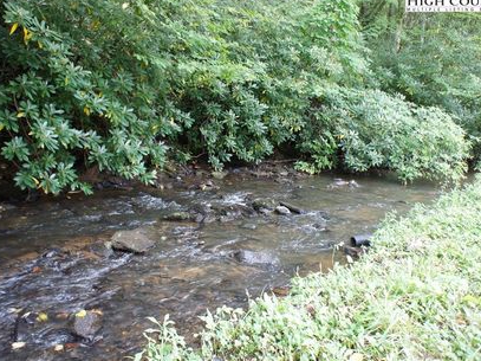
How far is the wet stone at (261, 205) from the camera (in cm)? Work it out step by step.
Opposite edges: (251, 207), (275, 205)
True span ≈ 36.9 cm
Span in the image = √((275 - 251)² + (207 - 205)²) = 24 px
Focal length ≈ 400 px
Depth = focal length · true span / span in the image = 400 · 36.9 / 24 = 615.0 cm
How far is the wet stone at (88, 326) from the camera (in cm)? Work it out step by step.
Opposite edges: (70, 326), (101, 326)
True span ≈ 24.0 cm
Span in the image = 101 - 70 = 31 px
Depth = focal length · true span / span in the image = 400 · 24.0 / 31 = 309.7 cm
